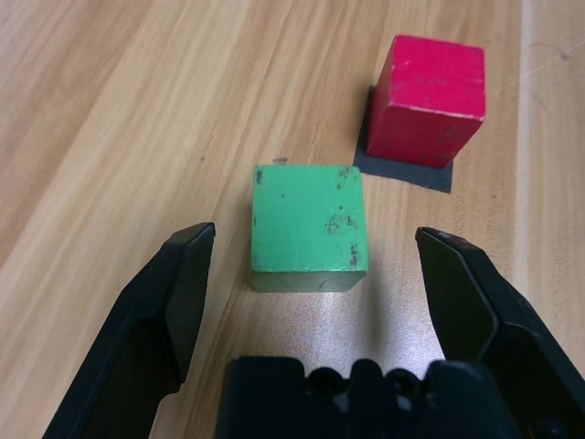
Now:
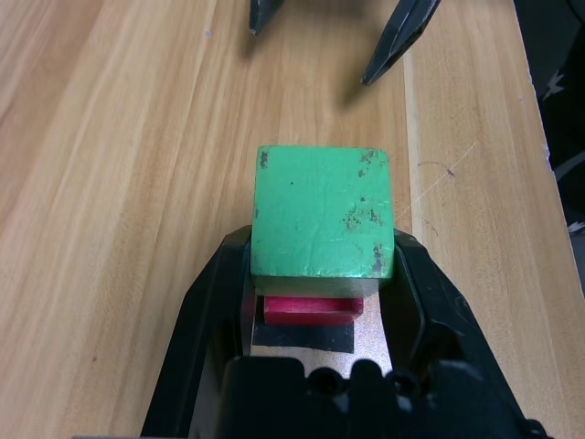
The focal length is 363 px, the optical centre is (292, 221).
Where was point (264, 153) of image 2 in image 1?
moved
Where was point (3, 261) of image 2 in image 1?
[123, 70]
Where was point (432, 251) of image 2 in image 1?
[538, 121]
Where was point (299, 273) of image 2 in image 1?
moved
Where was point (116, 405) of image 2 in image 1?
[220, 199]
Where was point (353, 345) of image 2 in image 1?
[451, 187]
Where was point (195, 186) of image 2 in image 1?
[304, 33]
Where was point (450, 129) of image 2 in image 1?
[569, 17]
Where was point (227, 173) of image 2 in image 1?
[336, 27]
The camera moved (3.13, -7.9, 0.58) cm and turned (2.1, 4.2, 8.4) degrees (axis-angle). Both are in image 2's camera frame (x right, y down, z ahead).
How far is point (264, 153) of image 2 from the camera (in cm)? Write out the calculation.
In image 1: it moved, so can't triangulate
Depth ≈ 10.5 cm
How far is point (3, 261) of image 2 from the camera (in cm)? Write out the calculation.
In image 1: (123, 70)
Lens distortion: small
With the camera's turn undone = (123, 70) rotated by (-2.1, -4.2, -8.4) degrees = (72, 108)
Shift in y = 108 − 261 = -153 px
Pixels from centre = 108 − 221 = -113 px
Depth = (focal length × move down − pixels from centre × move ahead) ÷ shift = (363 × (-7.9) − (-113) × 0.58) ÷ (-153) = (-2867.7 − (-65.54)) ÷ (-153) = -2802.16 ÷ (-153) = 18.3 cm
